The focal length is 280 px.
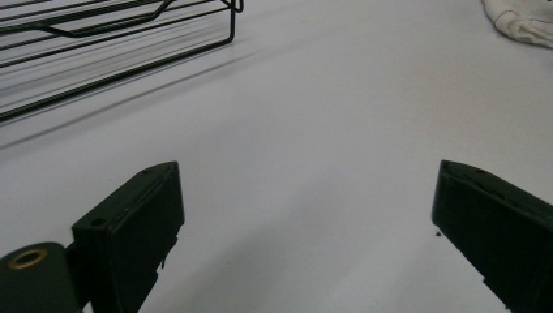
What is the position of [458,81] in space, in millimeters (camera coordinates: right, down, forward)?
(167, -69, 259)

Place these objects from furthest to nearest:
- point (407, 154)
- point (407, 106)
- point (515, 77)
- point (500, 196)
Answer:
point (515, 77) > point (407, 106) > point (407, 154) > point (500, 196)

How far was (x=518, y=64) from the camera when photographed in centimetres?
29.0

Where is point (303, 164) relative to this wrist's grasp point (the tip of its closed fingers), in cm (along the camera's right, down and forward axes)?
(0.7, -0.2, 6.7)

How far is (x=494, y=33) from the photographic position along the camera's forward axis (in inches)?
13.05

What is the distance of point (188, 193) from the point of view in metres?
0.16

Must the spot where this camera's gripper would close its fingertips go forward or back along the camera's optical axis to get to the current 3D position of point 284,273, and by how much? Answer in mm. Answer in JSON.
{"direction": "forward", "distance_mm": 24}

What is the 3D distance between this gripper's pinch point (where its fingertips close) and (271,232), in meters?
0.05

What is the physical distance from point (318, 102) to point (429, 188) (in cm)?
9.9

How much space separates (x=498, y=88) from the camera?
0.26m

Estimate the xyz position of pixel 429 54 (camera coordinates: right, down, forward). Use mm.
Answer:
(155, -104, 286)

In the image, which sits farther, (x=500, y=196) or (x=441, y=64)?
(x=441, y=64)

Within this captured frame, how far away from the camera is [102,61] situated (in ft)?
0.74

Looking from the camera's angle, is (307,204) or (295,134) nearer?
(307,204)

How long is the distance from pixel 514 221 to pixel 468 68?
26.9cm

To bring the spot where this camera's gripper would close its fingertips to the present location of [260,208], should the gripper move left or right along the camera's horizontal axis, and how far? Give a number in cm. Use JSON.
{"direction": "left", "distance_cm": 1.9}

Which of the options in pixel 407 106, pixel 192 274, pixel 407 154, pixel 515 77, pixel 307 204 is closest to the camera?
pixel 192 274

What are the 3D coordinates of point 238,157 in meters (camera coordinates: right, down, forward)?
(-0.025, 0.000, 0.179)

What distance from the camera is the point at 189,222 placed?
0.15m

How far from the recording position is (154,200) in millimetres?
73

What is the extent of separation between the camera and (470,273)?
146 millimetres

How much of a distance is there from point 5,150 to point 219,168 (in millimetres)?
125

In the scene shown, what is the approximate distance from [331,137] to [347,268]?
0.09m

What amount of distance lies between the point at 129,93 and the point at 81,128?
42 millimetres

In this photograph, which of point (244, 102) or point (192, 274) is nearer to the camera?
point (192, 274)

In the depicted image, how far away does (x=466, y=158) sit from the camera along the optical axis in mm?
198
